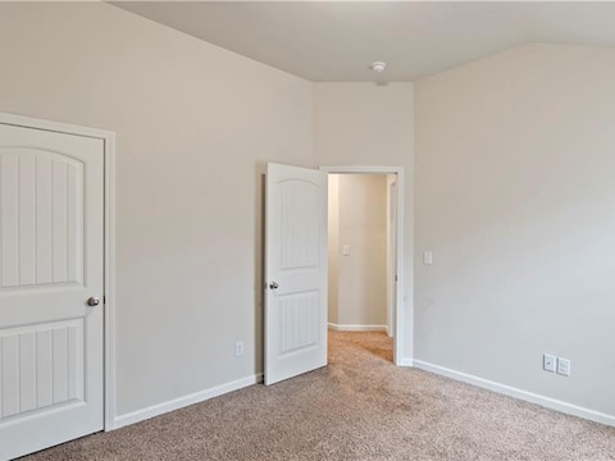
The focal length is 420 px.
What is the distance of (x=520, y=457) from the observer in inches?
94.2

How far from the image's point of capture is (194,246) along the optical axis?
323 cm

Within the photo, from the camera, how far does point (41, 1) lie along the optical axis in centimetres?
251

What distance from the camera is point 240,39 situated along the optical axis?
317cm

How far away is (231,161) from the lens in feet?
11.3

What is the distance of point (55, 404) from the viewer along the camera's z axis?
2630 mm

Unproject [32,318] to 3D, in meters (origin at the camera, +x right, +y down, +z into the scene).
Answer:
(-1.59, 0.51, 2.53)

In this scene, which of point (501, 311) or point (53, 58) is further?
point (501, 311)

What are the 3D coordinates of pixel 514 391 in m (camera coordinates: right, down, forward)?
(1.65, 1.28, 3.25)

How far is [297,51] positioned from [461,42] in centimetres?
126

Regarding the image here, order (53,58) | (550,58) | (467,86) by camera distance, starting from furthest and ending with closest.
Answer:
(467,86) → (550,58) → (53,58)

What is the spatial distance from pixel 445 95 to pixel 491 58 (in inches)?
19.1

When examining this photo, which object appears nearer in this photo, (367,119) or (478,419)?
(478,419)

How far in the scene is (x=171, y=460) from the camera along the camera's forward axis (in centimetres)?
246

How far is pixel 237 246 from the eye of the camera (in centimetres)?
352

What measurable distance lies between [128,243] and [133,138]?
0.71m

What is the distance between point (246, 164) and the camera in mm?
3567

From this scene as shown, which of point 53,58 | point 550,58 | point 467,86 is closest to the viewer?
point 53,58

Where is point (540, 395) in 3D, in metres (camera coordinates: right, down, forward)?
(1.77, 1.25, 3.10)

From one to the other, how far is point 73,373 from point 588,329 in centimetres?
343

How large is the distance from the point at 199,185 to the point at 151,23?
45.0 inches

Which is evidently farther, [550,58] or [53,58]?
[550,58]

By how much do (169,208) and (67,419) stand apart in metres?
1.47
